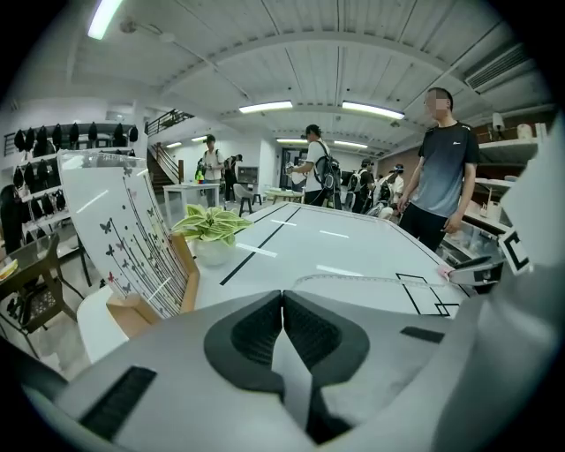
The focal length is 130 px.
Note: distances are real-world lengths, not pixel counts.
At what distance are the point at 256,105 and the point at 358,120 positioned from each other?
280.8 cm

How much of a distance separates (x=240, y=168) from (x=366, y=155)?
507.3 centimetres

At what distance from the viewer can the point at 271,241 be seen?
28.3cm

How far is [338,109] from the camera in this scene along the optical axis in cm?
249.8

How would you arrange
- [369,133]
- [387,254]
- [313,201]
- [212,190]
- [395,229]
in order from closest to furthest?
[387,254], [395,229], [313,201], [212,190], [369,133]

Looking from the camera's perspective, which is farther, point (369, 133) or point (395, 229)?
point (369, 133)

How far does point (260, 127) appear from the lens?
4.125 meters

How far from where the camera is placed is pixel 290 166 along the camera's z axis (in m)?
1.601

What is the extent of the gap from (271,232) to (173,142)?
7281 mm

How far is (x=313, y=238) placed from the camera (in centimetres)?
31.2

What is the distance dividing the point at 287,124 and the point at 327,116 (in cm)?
143.1

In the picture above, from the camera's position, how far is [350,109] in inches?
92.09

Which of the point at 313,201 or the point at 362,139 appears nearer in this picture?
the point at 313,201

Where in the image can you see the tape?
(372, 279)

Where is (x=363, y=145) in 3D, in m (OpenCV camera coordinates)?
(3.020, -3.001, 4.051)

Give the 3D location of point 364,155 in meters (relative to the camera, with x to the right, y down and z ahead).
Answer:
(3.343, -2.856, 4.548)

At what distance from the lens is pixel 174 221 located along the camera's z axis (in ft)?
7.980

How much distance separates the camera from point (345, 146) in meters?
4.520
